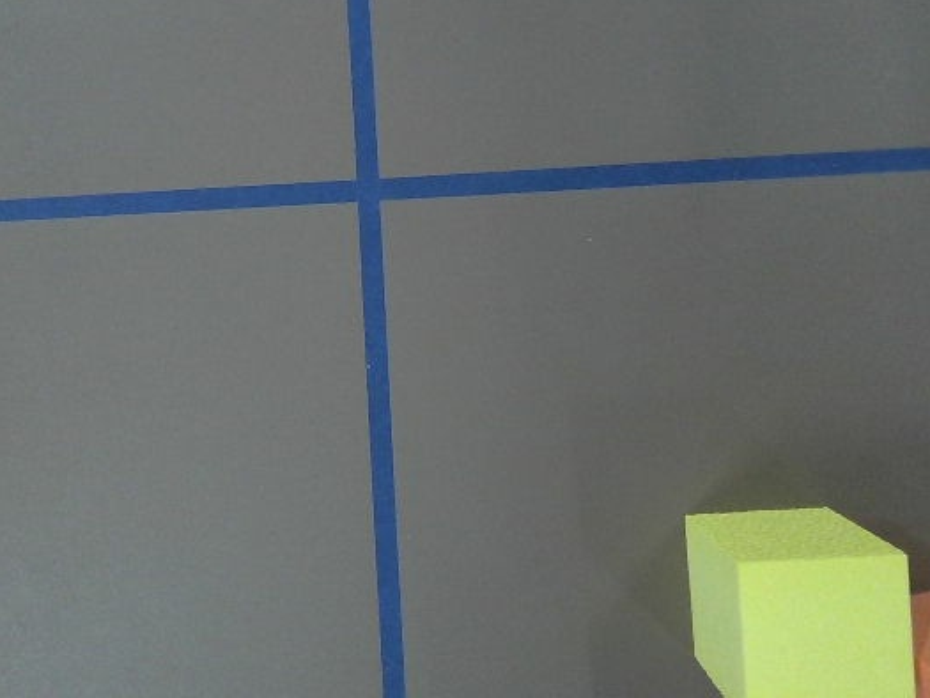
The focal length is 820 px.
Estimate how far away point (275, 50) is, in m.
0.372
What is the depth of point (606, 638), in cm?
35.9
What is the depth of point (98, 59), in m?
0.380
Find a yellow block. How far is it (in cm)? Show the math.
Location: (799, 604)
Edge pixels: (692, 610), (909, 600)
Apparent size = sqrt((909 - 692)**2 + (610 - 600)**2) = 217 px
Actual size ~ 8.2 cm
Depth = focal length * actual size / apparent size = 820 * 8.2 / 217 = 31.0 cm
